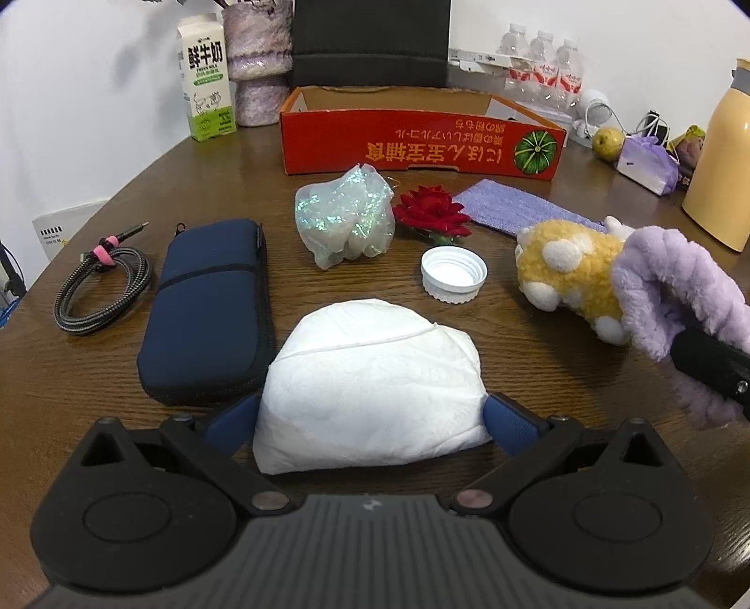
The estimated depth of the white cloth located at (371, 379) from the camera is 126 millimetres.
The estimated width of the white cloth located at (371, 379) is 88 millimetres.
